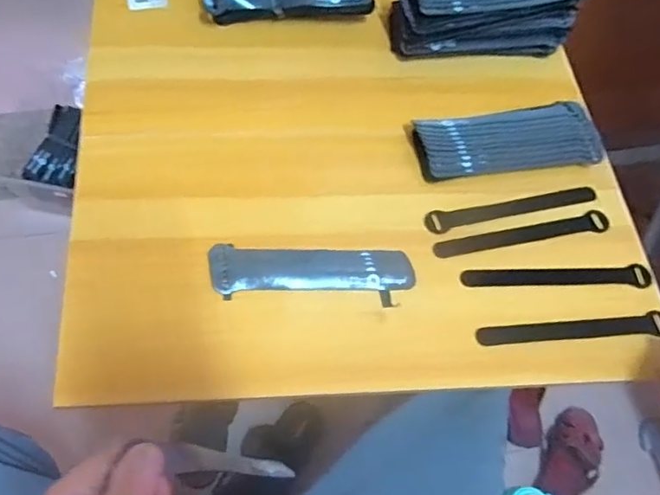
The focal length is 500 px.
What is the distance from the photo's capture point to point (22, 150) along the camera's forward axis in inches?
41.02

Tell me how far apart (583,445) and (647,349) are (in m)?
0.514

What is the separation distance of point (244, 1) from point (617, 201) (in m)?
0.481

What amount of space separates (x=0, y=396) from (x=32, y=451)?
0.668 m

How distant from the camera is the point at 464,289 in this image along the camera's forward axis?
0.522m

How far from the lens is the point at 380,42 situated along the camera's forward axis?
2.189ft

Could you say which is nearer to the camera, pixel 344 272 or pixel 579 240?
pixel 344 272

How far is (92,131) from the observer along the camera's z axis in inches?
21.58

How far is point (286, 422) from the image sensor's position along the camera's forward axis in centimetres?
87.5

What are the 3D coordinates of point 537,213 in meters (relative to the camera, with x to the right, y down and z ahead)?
(0.217, -0.033, 0.582)

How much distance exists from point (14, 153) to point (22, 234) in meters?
0.179

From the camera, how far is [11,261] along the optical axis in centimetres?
103.4

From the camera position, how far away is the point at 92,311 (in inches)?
17.00

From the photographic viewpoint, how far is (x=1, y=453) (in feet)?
1.430

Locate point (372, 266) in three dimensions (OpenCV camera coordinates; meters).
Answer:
(0.038, 0.021, 0.508)

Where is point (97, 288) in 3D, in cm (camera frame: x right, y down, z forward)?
(-22.1, 3.9, 44.0)

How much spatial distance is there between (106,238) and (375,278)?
26.7 cm

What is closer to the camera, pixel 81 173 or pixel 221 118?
pixel 81 173

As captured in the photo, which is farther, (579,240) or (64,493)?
(579,240)

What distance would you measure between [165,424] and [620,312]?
0.674m

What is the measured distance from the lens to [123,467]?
26.8cm

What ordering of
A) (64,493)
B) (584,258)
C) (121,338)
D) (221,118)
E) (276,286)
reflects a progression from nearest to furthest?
(64,493) < (121,338) < (276,286) < (584,258) < (221,118)

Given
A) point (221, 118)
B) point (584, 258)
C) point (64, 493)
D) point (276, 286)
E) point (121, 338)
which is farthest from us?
point (221, 118)
